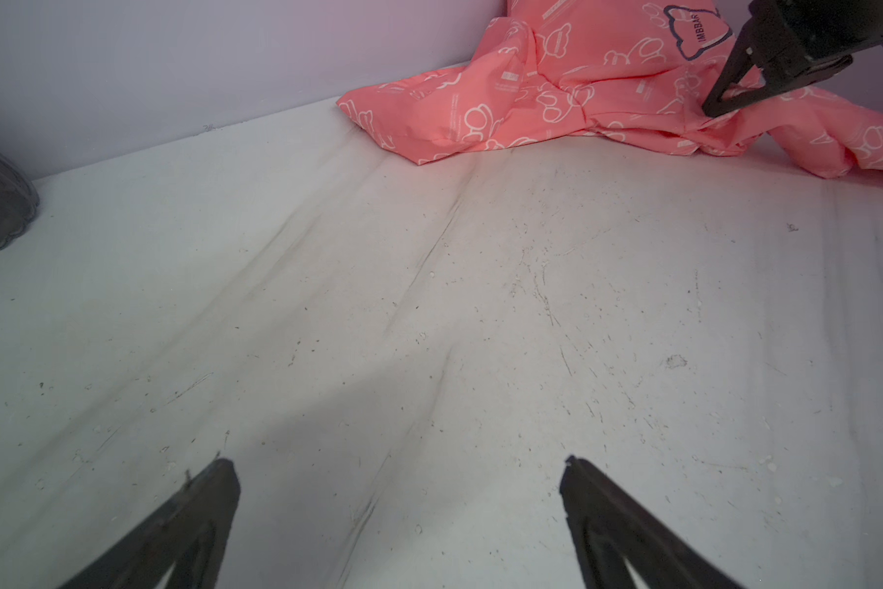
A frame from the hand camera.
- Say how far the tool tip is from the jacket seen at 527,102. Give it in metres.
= 0.433
